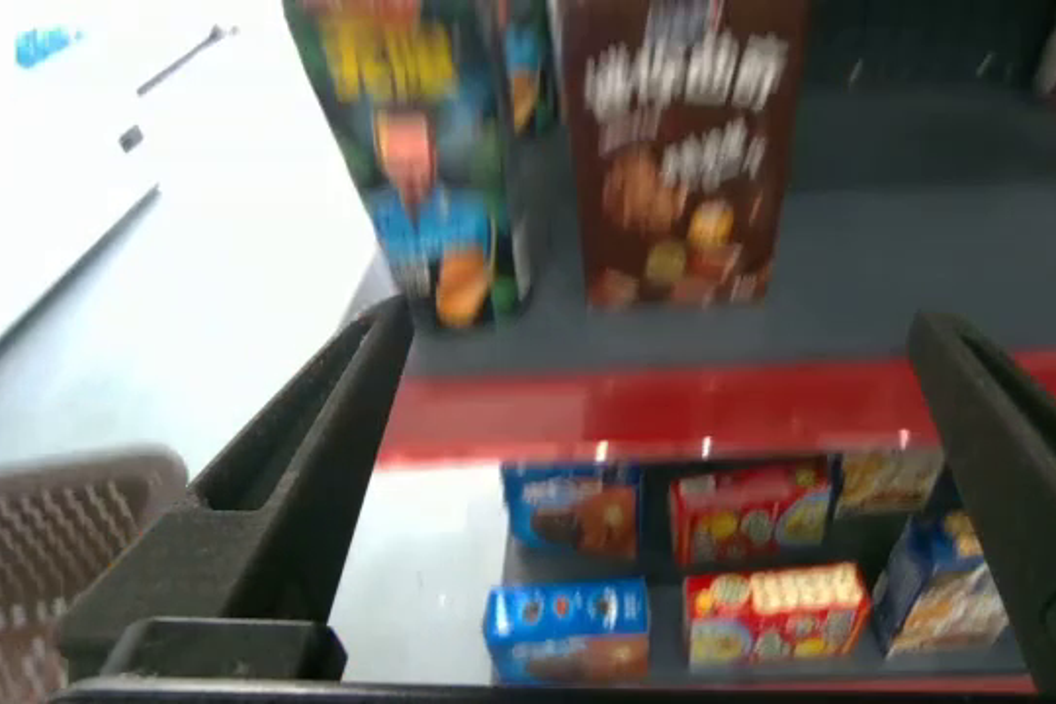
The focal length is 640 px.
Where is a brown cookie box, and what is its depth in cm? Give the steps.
Position in the image: (683, 67)
Edges: (573, 153), (789, 153)
Apparent size = 789 - 573 = 216 px
Actual size ≈ 8.7 cm
Depth = focal length × actual size / apparent size = 640 × 8.7 / 216 = 25.8 cm
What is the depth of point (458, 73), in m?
0.236
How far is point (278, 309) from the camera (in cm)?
178.3
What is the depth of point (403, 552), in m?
1.262
